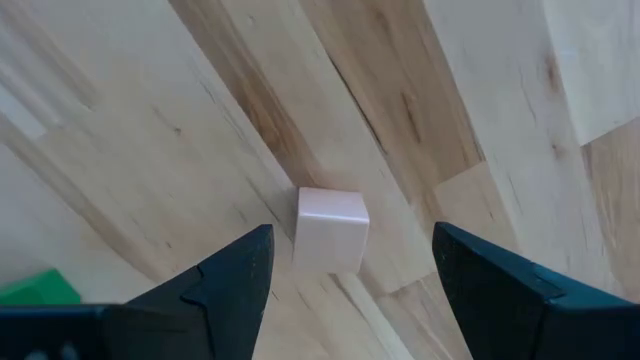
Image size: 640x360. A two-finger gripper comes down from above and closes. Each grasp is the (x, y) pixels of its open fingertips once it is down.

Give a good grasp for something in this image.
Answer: [[271, 214], [379, 225]]

